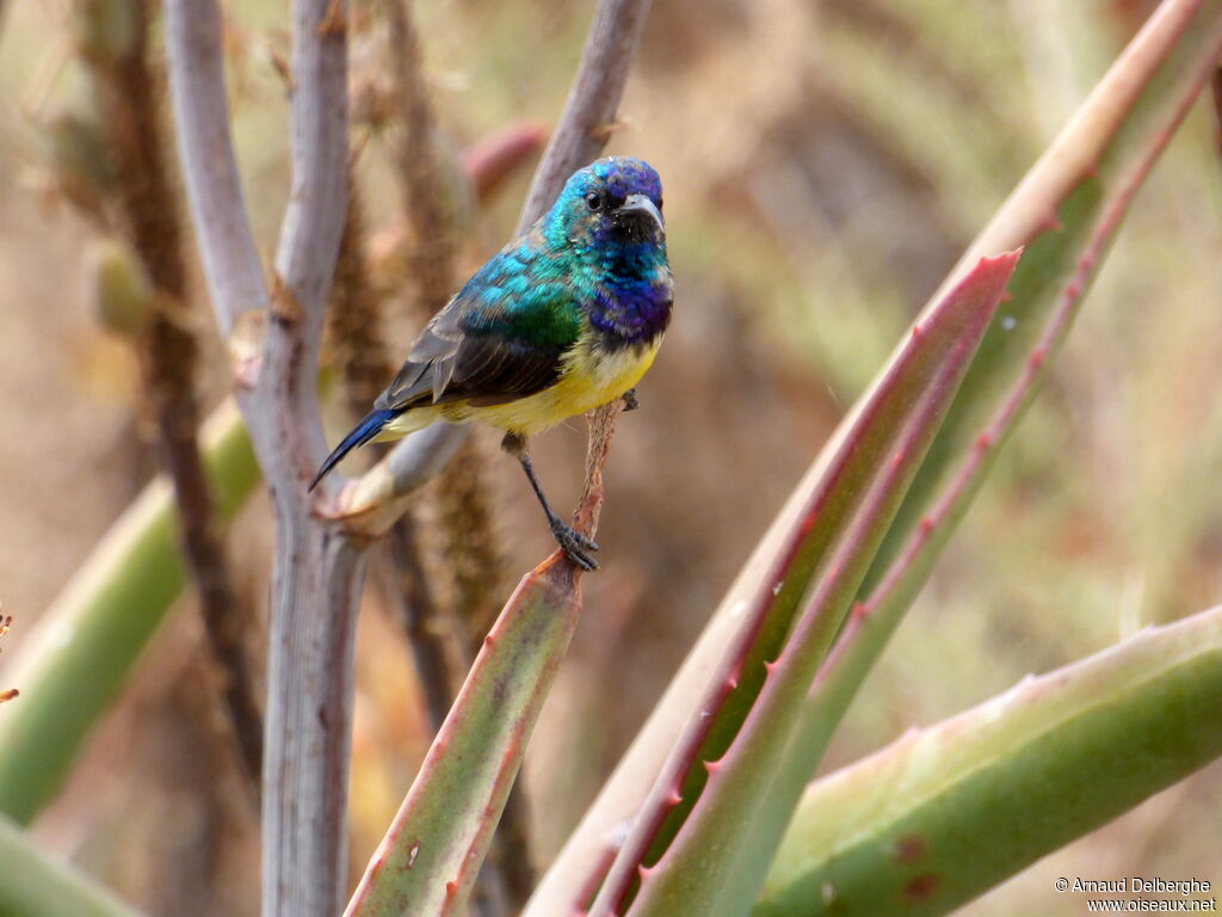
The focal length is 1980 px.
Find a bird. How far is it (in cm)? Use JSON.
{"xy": [544, 328], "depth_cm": 38.6}
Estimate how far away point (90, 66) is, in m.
0.448
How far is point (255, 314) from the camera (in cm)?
37.5
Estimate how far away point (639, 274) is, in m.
0.393
